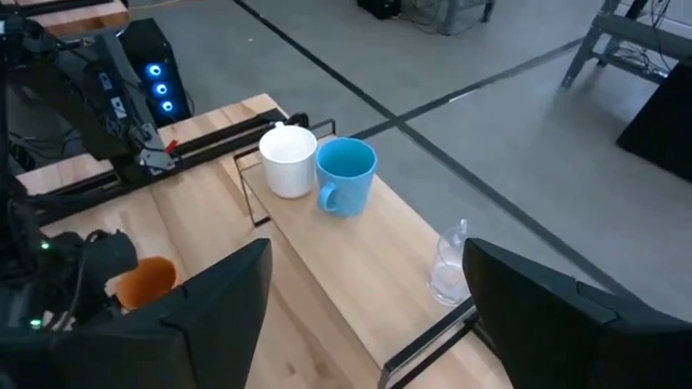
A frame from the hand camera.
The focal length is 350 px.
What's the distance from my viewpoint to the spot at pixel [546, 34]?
345.1 cm
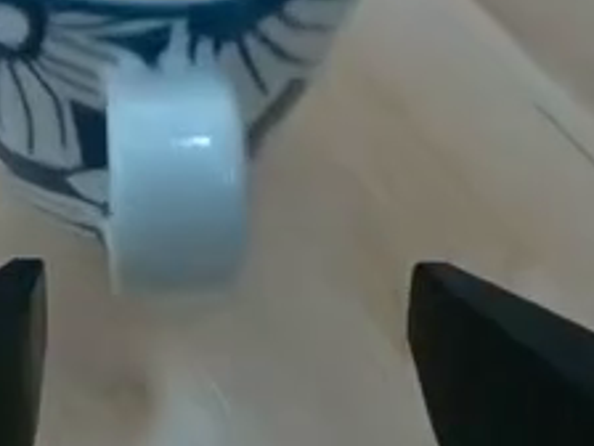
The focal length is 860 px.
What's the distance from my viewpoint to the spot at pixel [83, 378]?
18.6 cm
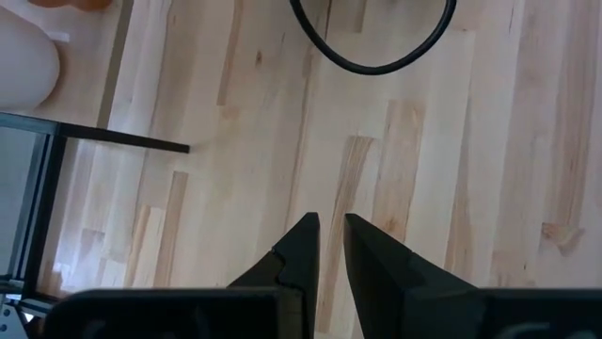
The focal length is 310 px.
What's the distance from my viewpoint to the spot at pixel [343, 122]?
37.1 cm
